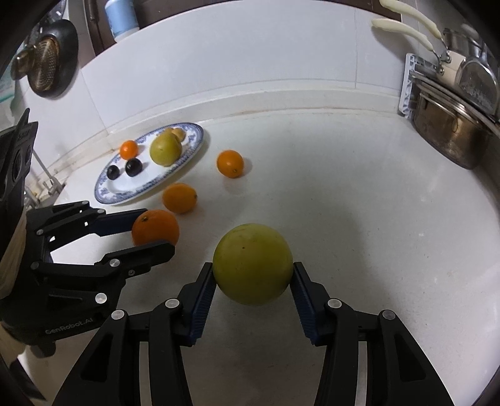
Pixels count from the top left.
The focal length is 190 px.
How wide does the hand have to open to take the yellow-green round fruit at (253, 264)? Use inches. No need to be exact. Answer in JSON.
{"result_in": 2}
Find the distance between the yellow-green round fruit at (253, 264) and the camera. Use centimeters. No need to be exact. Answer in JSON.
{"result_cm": 9}
